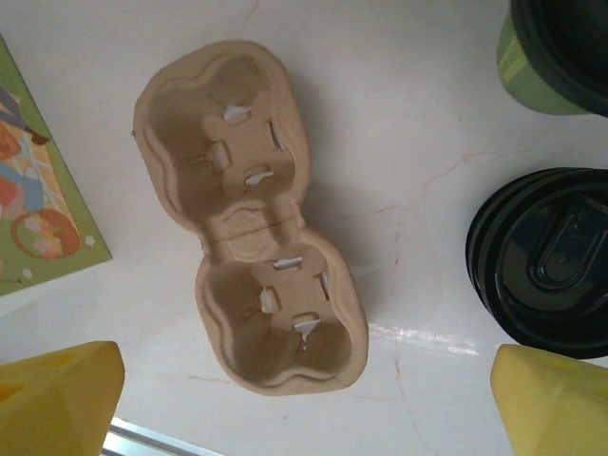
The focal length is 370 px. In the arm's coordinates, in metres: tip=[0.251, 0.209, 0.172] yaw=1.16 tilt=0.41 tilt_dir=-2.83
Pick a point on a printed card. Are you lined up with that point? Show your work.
Printed card: pixel (38, 199)
Where the gripper would land: (374, 242)
Offset right in the image ≈ -0.245 m
Offset up in the image ≈ 0.025 m
Image right, in the arm's axes = (cos(yaw), sin(yaw)) = (cos(1.16), sin(1.16)) = (0.399, 0.917)
Image up, in the arm's axes = (-sin(yaw), cos(yaw)) = (-0.917, 0.399)
Move = offset right · image right + offset up · image up = -0.245 · (0.399, 0.917) + 0.025 · (-0.917, 0.399) = (-0.121, -0.215) m
Goal = tip + move = (0.251, 0.209) + (-0.121, -0.215) = (0.130, -0.006) m
Distance to move = √((-0.121)² + (-0.215)²) = 0.247 m
Lined up (within 0.02 m)? 0.247 ≥ 0.02, so no
